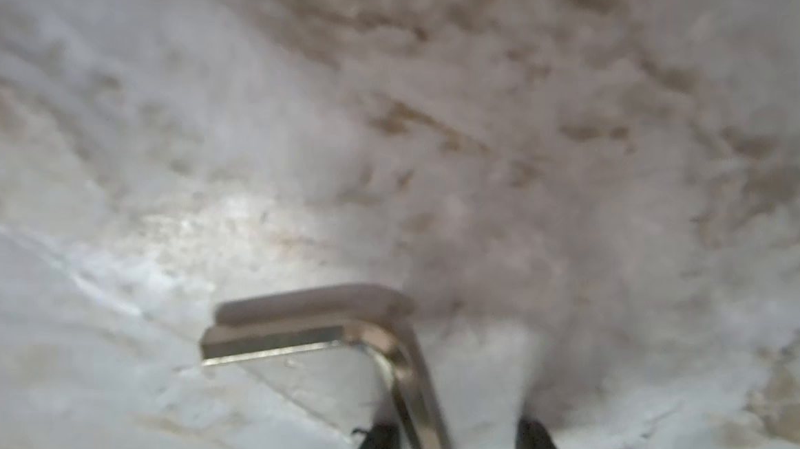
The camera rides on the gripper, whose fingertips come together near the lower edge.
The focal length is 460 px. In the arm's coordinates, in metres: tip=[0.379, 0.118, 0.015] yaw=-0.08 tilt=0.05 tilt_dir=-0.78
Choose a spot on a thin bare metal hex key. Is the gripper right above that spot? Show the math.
Thin bare metal hex key: at (407, 384)
Spot straight below the gripper: (461, 440)
Offset right in the image ≈ -0.011 m
Offset up in the image ≈ 0.020 m
Image right, in the arm's axes = (cos(yaw), sin(yaw)) = (cos(-0.08), sin(-0.08)) = (0.997, -0.080)
Image up, in the arm's axes = (-sin(yaw), cos(yaw)) = (0.080, 0.997)
Move = offset right * image right + offset up * image up = -0.011 * (0.997, -0.080) + 0.020 * (0.080, 0.997) = (-0.009, 0.021) m
New position = tip + move = (0.379, 0.118) + (-0.009, 0.021) = (0.370, 0.139) m
Distance to move = sqrt((-0.009)^2 + 0.021^2) = 0.023 m
Lined up (within 0.02 m)? 0.023 >= 0.02, so no
